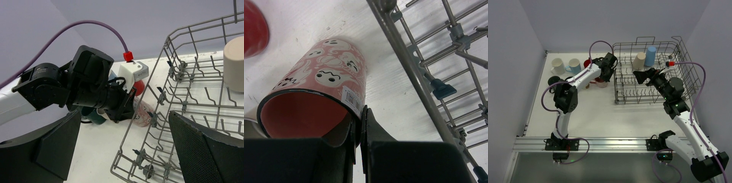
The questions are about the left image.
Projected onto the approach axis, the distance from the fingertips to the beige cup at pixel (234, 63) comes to 16 centimeters.
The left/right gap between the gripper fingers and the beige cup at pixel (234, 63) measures 23 centimeters right.
